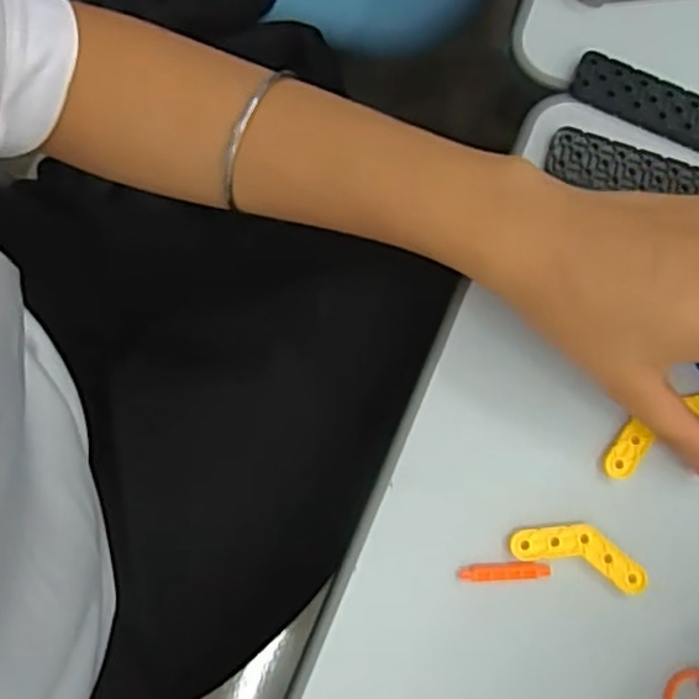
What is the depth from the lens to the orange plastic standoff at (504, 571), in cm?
32.4
